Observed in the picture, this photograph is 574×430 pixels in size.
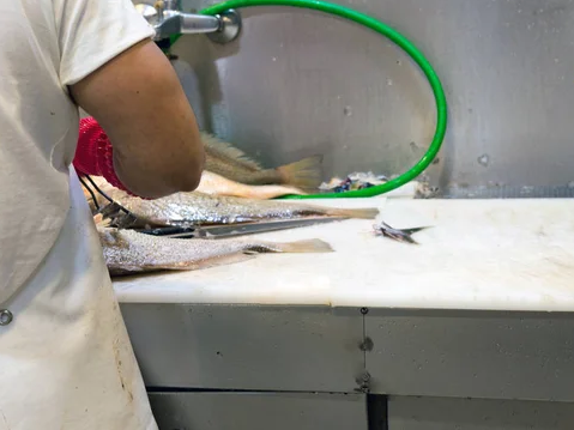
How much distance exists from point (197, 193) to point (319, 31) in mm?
503

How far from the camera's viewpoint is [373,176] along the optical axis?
157cm

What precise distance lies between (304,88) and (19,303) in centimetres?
100

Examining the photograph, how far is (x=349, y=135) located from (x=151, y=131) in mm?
954

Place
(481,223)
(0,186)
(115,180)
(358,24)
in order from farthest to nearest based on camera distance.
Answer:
1. (358,24)
2. (481,223)
3. (115,180)
4. (0,186)

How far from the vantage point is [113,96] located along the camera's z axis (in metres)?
0.62

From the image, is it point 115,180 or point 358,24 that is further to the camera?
point 358,24

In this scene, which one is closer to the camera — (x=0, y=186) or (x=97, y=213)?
(x=0, y=186)

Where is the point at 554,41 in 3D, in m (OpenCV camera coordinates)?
(0.61, -0.40, 1.40)

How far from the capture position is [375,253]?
1093 mm

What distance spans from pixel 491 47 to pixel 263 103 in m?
0.57

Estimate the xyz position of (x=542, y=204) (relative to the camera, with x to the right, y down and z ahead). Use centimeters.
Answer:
(55, -2, 133)

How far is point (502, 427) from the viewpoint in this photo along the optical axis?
94 cm

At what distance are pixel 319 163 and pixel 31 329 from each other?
0.97 m

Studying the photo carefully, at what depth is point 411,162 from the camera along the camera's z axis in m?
1.54

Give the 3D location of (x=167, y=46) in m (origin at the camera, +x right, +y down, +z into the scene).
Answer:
(-0.30, -0.42, 1.53)

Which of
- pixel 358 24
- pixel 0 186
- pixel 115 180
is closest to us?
pixel 0 186

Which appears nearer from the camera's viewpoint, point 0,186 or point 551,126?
point 0,186

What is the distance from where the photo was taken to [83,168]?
1004mm

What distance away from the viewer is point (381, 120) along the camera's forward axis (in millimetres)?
1531

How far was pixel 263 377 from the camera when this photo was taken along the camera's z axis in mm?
932

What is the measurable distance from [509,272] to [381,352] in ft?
0.81

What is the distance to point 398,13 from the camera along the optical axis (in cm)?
146
